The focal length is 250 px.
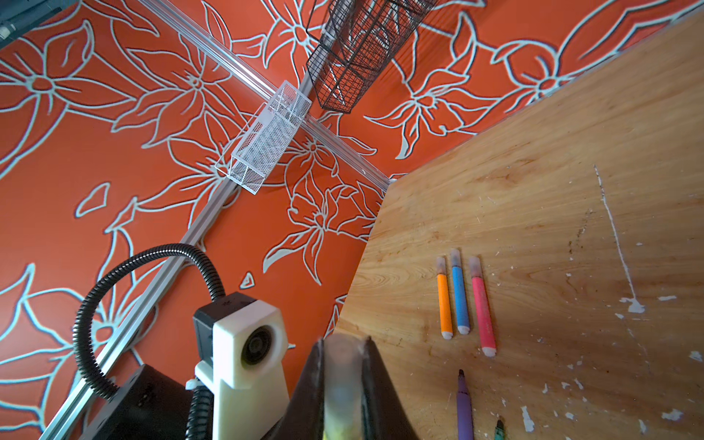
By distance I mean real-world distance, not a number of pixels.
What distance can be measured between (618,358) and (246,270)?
0.654 m

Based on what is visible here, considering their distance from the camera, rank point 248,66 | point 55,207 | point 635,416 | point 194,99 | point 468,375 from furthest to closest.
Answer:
point 248,66
point 194,99
point 55,207
point 468,375
point 635,416

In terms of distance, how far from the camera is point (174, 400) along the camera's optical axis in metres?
0.177

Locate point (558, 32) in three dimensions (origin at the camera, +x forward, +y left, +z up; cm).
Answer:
(40.3, -35.2, 27.6)

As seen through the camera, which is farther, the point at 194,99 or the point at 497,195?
the point at 194,99

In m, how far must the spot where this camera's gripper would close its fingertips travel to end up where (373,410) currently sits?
0.035

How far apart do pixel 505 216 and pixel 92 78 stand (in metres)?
0.923

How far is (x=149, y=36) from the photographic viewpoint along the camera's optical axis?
2.169ft

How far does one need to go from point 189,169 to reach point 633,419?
0.805m

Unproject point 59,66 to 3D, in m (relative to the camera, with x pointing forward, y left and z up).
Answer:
(0.560, 0.646, 0.313)

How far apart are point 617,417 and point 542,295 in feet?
0.361

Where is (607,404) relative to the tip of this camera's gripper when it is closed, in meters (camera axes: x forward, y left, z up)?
(0.112, -0.222, -0.100)

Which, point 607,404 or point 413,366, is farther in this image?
point 413,366

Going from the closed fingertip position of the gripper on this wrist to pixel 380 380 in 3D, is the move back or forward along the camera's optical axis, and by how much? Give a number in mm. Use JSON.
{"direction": "back", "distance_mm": 25}

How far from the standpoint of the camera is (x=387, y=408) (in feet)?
0.199

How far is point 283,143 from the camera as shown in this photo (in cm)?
65.8

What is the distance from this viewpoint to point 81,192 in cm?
53.0

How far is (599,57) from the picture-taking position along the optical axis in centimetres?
40.2

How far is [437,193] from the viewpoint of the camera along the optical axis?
1.923 ft

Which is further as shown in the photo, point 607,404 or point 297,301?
point 297,301

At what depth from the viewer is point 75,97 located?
56.1cm

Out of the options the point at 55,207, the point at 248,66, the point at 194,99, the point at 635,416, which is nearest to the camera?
the point at 635,416

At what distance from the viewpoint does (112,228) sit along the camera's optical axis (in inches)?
21.26

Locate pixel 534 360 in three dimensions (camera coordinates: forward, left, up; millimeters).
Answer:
(262, -203, -147)

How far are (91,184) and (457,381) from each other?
781 mm

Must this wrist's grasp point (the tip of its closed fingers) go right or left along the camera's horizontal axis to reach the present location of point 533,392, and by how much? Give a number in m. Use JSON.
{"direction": "right", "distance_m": 0.193}

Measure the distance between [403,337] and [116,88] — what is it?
2.754 feet
